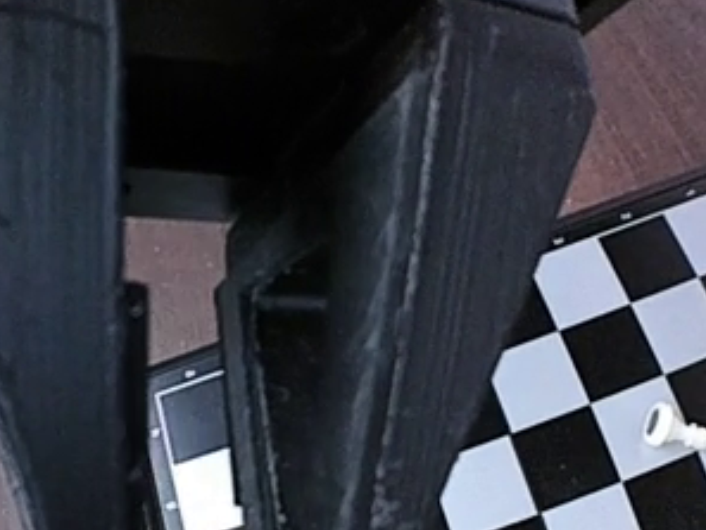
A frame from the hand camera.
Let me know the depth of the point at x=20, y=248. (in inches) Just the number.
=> 2.3
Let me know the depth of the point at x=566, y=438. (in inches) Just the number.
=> 11.2
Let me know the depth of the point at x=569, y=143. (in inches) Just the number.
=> 3.2
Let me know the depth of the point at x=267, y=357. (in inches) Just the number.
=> 4.3
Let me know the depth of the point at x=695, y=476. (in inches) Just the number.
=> 10.6
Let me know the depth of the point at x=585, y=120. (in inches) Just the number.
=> 3.2
